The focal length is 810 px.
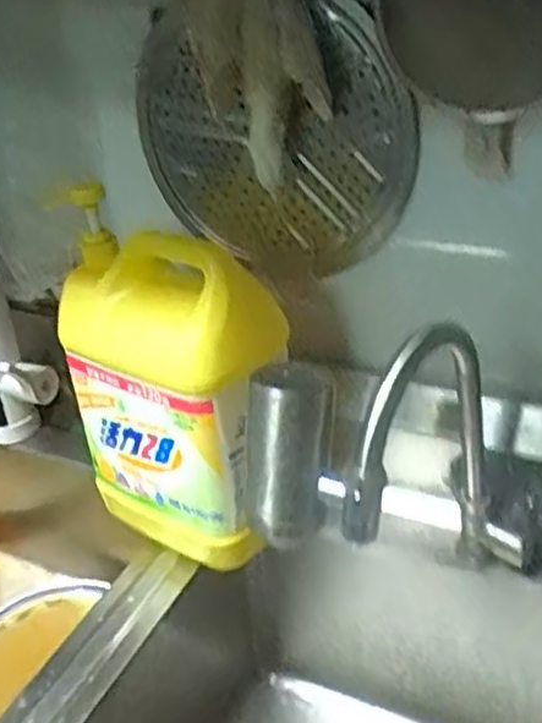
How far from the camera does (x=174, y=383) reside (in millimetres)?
633

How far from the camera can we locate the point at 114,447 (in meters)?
0.732

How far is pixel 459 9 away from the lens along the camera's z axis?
23.24 inches

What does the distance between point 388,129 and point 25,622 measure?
68.3cm

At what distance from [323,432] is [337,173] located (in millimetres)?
273

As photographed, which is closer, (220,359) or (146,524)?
(220,359)

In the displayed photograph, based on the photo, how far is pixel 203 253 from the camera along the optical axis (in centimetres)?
59.6

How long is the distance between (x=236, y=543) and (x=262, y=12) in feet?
1.441

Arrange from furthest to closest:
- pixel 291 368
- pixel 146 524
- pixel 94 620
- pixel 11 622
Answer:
pixel 11 622, pixel 146 524, pixel 94 620, pixel 291 368

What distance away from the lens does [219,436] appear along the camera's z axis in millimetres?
644

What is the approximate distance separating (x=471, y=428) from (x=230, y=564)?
260mm

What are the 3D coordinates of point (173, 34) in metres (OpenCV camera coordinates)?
(-0.078, -0.261, 0.643)

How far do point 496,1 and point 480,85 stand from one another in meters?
0.060

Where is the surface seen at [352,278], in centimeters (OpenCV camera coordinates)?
(7.4, -7.5, 72.5)

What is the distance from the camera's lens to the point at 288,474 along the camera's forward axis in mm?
512

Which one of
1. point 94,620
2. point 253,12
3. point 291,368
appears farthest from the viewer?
point 94,620

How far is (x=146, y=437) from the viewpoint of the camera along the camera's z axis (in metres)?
0.683

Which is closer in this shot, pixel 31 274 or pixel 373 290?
pixel 373 290

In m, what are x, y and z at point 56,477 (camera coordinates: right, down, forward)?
(-0.331, 0.179, 1.260)

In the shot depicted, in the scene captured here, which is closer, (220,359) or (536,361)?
(220,359)

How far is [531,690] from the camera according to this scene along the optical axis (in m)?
0.754

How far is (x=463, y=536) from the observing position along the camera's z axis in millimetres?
703

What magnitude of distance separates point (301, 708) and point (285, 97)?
2.049 feet
